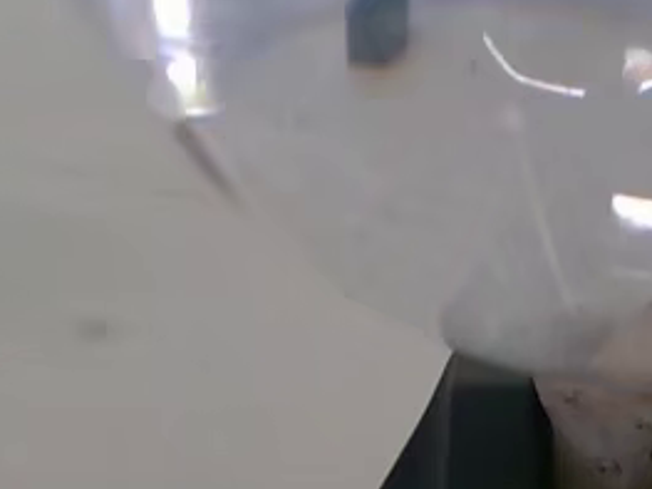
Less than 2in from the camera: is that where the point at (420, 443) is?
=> No
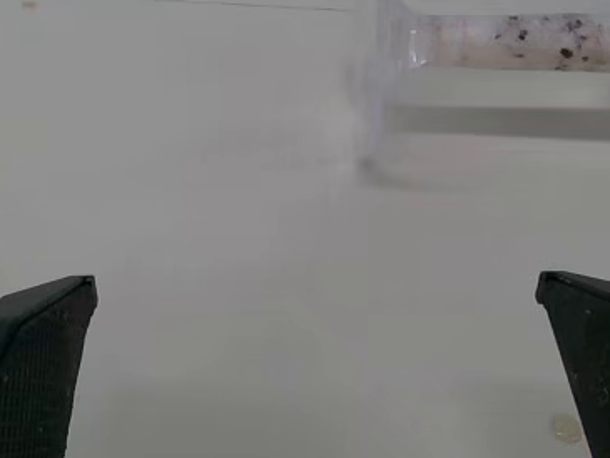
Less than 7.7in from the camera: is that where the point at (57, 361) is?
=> Yes
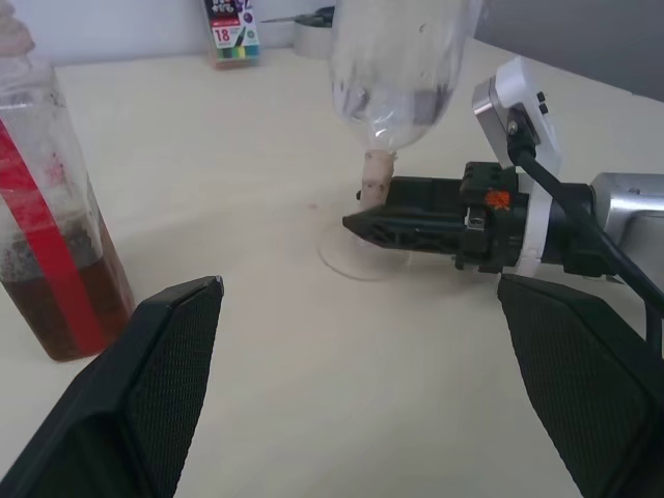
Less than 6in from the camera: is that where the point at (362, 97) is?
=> No
